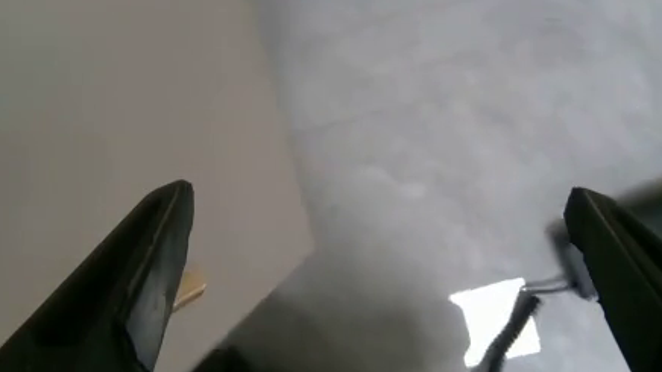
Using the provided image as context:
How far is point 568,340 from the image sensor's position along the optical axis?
0.719 meters

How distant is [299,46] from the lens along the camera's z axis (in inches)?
28.93

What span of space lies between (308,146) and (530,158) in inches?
12.71

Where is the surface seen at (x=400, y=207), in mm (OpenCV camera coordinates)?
(104, 33, 735)

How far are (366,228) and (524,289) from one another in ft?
0.829

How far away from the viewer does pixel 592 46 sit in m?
0.705

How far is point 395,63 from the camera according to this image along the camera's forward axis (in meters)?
0.726

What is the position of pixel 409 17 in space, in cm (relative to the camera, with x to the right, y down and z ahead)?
(11.3, -24.2, 72.3)

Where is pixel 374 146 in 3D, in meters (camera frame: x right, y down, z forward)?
(0.065, -0.057, 0.733)

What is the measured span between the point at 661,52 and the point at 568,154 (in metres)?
0.195

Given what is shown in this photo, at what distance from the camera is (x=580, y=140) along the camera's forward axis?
27.69 inches

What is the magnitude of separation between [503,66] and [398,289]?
0.360 metres

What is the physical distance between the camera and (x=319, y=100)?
0.735 m

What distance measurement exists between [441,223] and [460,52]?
250mm

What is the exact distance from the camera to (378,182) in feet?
2.413

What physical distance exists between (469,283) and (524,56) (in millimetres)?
339

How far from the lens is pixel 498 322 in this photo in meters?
0.728

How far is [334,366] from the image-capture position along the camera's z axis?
75.4 centimetres
